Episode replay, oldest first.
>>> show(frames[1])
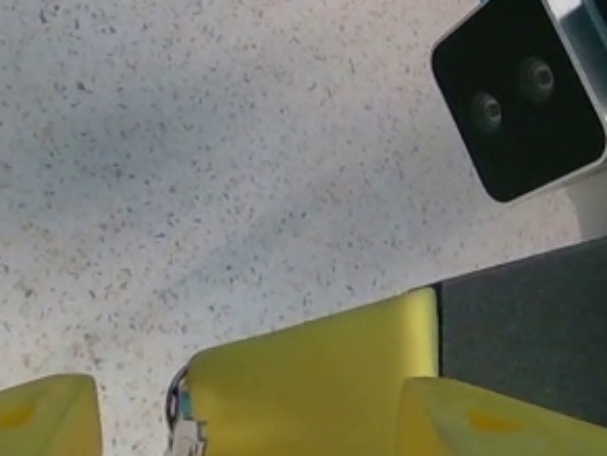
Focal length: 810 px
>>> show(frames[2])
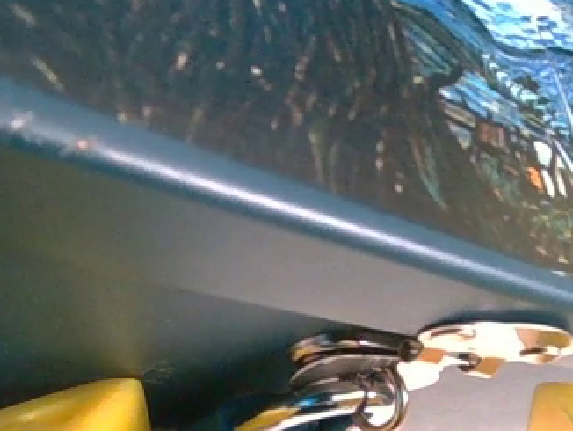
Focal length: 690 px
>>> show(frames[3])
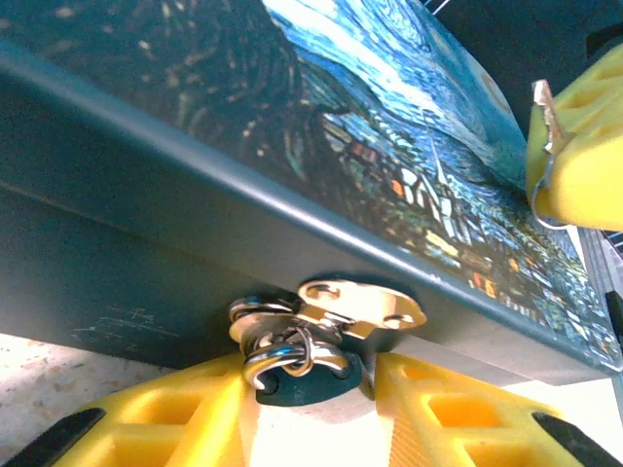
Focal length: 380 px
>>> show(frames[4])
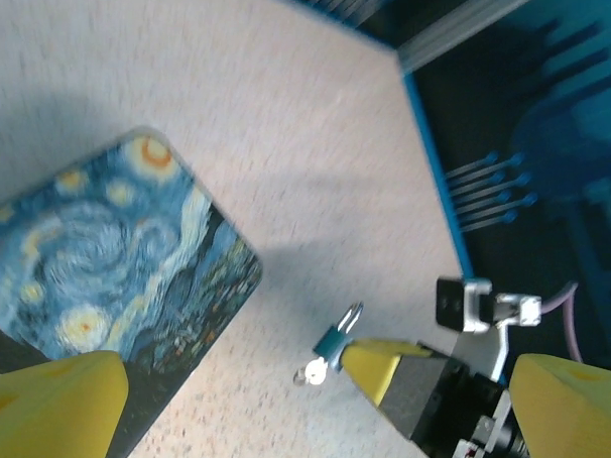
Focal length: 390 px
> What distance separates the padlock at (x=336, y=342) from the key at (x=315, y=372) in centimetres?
About 2.5 cm.
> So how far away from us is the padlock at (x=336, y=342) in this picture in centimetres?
It's roughly 27.3 cm from the lens.
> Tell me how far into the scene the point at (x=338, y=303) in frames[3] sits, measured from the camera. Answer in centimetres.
About 6.0 cm.
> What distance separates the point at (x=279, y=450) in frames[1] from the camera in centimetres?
The camera is 11.6 cm from the point at (x=279, y=450) in frames[1].
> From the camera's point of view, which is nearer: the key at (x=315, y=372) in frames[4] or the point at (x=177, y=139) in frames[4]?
The key at (x=315, y=372) in frames[4], I think.
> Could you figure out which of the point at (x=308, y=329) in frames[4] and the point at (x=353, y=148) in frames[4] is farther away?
Probably the point at (x=353, y=148) in frames[4].
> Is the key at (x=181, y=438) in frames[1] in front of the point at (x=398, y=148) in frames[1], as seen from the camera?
yes
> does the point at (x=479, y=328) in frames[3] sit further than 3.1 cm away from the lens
yes
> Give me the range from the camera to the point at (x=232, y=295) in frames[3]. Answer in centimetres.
Looks like 7.0 cm.
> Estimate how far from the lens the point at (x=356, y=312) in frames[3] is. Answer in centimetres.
6.3 cm from the camera.
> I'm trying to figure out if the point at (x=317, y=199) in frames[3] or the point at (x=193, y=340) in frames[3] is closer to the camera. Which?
The point at (x=317, y=199) in frames[3] is closer.
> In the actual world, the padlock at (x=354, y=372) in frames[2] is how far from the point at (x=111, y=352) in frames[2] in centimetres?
I'd say 2.8 cm.
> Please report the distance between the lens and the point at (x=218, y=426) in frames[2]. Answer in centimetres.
Estimated at 8.9 cm.
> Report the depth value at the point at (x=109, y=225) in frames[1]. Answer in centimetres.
I'd say 31.3 cm.
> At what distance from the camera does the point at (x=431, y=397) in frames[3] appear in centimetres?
Around 6.9 cm.
